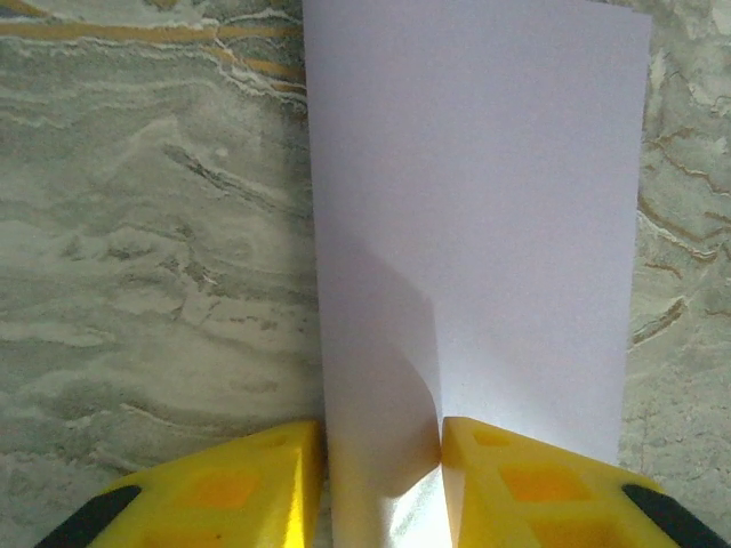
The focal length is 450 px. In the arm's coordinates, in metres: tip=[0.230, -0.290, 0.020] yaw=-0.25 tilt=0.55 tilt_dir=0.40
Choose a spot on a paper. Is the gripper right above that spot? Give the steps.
Paper: at (480, 206)
Going straight down, the gripper lands at: (370, 436)
Offset right in the image ≈ 0.028 m
Offset up in the image ≈ 0.048 m
Image right, in the arm's axes = (cos(yaw), sin(yaw)) = (cos(-0.25), sin(-0.25)) = (0.969, -0.247)
Image up, in the arm's axes = (-sin(yaw), cos(yaw)) = (0.247, 0.969)
Move = offset right × image right + offset up × image up = 0.028 × (0.969, -0.247) + 0.048 × (0.247, 0.969) = (0.039, 0.040) m
Target = tip + move = (0.230, -0.290) + (0.039, 0.040) = (0.269, -0.250) m
Distance to move = √(0.039² + 0.040²) = 0.056 m
Lined up (within 0.02 m)? 0.056 ≥ 0.02, so no
